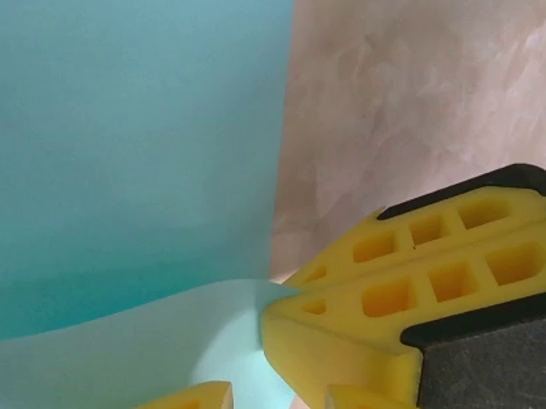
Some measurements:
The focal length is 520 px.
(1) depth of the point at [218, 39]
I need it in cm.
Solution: 10.7
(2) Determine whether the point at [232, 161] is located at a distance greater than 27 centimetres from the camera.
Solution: Nope
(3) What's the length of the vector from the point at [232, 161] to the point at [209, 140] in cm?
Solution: 0.9
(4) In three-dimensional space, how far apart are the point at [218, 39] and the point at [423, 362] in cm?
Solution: 7.3
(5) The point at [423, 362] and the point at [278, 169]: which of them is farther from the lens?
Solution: point at [278, 169]
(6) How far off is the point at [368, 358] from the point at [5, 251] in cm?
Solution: 6.2
